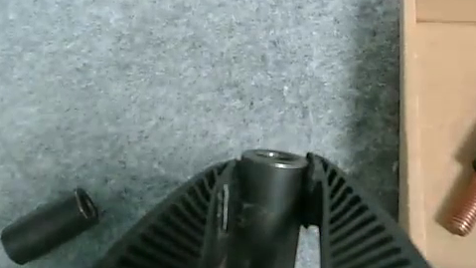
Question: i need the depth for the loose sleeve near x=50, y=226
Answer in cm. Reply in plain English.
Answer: Estimated at 18.6 cm.

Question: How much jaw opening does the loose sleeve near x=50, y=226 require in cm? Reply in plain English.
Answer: Something like 1.8 cm.

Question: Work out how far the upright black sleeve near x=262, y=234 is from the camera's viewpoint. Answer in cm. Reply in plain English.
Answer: 11.7 cm.

